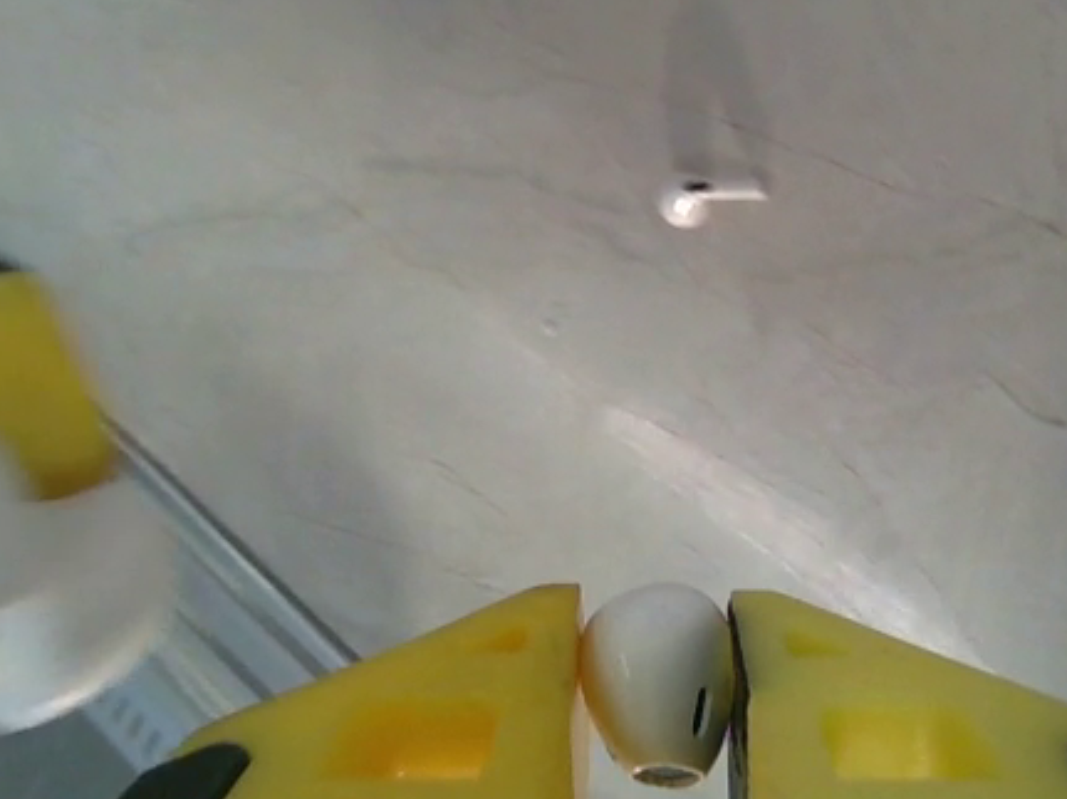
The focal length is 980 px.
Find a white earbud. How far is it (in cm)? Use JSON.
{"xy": [657, 644], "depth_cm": 8.0}
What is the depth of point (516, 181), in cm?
33.1
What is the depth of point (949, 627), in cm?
28.9
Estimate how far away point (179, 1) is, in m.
0.382
